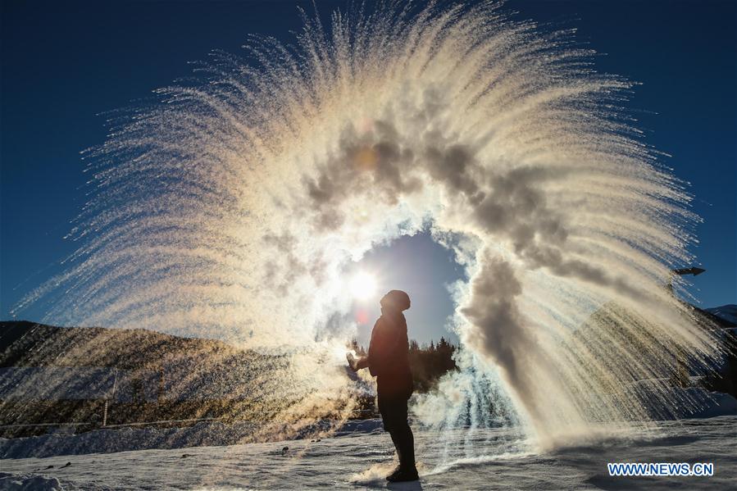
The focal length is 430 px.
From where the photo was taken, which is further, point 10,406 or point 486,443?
point 10,406

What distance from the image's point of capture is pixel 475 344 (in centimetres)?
948

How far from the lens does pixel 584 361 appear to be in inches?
517

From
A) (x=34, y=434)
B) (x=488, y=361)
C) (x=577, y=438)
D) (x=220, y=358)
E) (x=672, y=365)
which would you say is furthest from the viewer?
(x=220, y=358)

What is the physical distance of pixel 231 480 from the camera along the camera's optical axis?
494 centimetres

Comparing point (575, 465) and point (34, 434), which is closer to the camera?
point (575, 465)

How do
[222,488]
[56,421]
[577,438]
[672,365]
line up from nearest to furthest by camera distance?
[222,488] < [577,438] < [56,421] < [672,365]

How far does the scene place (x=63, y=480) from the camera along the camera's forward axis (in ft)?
16.6

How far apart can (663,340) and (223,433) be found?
117 ft

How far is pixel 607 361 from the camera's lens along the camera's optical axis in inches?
997

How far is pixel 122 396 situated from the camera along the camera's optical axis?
25.4m

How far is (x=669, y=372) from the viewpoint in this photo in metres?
32.6

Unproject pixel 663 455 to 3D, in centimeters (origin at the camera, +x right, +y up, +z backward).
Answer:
(323, -229, -470)

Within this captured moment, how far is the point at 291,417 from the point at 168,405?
292 inches

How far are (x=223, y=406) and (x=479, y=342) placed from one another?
72.0ft

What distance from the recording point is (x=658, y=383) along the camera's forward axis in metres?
16.7

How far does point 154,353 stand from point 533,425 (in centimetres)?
3366

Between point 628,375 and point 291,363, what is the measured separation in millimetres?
25525

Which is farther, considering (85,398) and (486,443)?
(85,398)

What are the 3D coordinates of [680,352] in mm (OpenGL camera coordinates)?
(15250, -5257, -21062)

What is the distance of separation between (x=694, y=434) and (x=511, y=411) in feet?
17.9

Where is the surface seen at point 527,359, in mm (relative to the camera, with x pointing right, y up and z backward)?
(3295, -2361, -8914)

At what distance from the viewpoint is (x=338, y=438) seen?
401 inches
